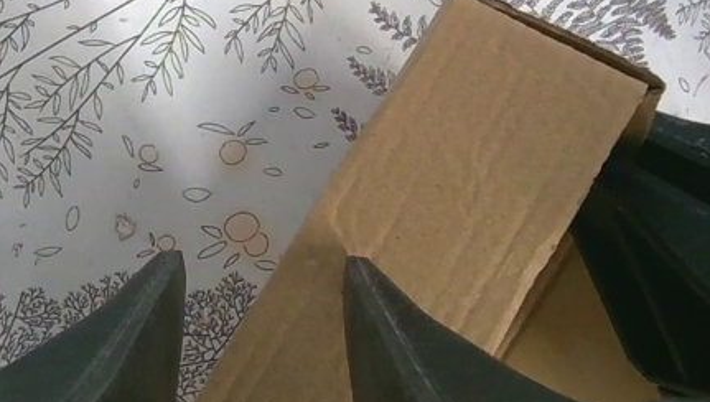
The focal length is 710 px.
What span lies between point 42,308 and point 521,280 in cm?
14.2

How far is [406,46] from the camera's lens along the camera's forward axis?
241 millimetres

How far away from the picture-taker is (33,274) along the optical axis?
0.675ft

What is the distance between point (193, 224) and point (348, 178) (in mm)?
85

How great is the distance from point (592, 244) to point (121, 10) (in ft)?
0.50

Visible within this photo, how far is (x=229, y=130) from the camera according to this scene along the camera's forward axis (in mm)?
223

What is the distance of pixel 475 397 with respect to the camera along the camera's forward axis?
80 mm

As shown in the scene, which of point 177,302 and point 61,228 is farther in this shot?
point 61,228

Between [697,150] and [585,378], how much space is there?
9.9 cm

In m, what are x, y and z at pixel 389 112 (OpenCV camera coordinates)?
(0.007, -0.019, 0.155)

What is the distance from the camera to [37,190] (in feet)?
0.67

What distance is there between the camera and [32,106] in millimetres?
202

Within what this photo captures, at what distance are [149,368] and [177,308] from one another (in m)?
0.03

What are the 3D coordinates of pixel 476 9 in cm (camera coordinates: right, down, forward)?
(2.6, -4.2, 15.7)

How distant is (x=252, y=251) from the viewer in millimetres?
228

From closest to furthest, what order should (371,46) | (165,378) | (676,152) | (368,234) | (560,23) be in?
1. (165,378)
2. (368,234)
3. (676,152)
4. (371,46)
5. (560,23)

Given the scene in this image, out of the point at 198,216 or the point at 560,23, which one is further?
the point at 560,23

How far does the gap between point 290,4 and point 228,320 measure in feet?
0.34

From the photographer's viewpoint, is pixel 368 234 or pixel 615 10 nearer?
pixel 368 234

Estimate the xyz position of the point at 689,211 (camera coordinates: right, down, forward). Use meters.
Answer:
(0.072, 0.002, 0.162)

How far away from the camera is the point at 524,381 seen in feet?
0.29

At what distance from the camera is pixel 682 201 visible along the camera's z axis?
0.537ft

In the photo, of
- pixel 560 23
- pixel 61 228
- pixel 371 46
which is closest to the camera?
pixel 61 228
